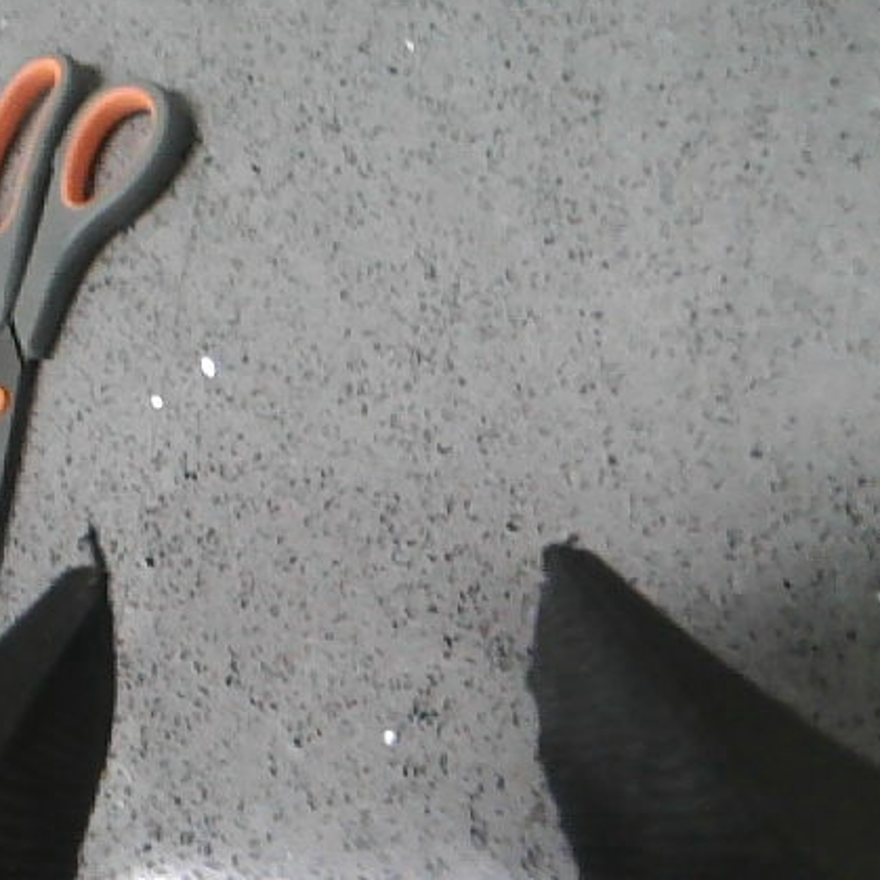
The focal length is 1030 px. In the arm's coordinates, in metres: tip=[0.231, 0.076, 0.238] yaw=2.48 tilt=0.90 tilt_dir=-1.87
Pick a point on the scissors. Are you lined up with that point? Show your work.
Scissors: pixel (36, 217)
Where the gripper would land if it went straight down: (576, 734)
Offset right in the image ≈ -0.144 m
Offset up in the image ≈ 0.163 m
Image right, in the arm's axes = (cos(yaw), sin(yaw)) = (cos(2.48), sin(2.48)) = (-0.789, 0.614)
Image up, in the arm's axes = (-sin(yaw), cos(yaw)) = (-0.614, -0.789)
Move = offset right × image right + offset up × image up = -0.144 × (-0.789, 0.614) + 0.163 × (-0.614, -0.789) = (0.014, -0.217) m
Target = tip + move = (0.231, 0.076) + (0.014, -0.217) = (0.245, -0.141) m
Distance to move = √(0.014² + (-0.217)²) = 0.217 m
Lined up (within 0.02 m)? 0.217 ≥ 0.02, so no
